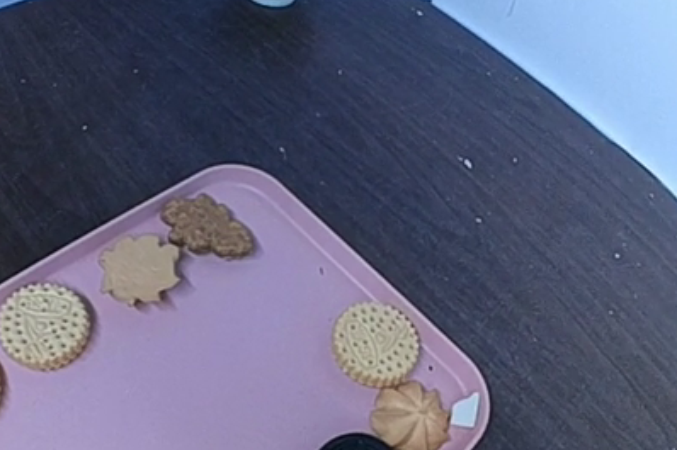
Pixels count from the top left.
Looking at this picture, how long is the flower-shaped cookie seen at (204, 228)? Use inches.
It comes to about 2.2 inches.
From where this photo was taken, how far away is the pink tray? Use inches.
Approximately 10.8 inches.
Can you tell how far the flower-shaped cookie seen at (204, 228) is from the camera? Use inches.
Roughly 12.7 inches from the viewpoint.
